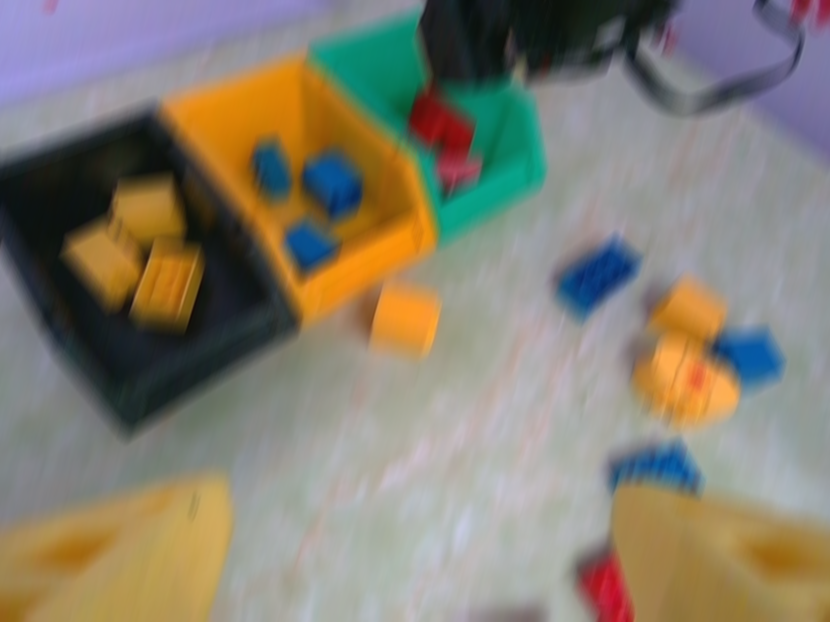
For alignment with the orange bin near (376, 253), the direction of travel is left.
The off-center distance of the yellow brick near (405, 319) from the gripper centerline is 1.2 centimetres left.
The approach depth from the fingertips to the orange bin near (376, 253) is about 26.3 centimetres.
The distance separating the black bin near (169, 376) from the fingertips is 24.9 centimetres.
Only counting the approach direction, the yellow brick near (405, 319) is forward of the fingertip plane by 23.0 centimetres.
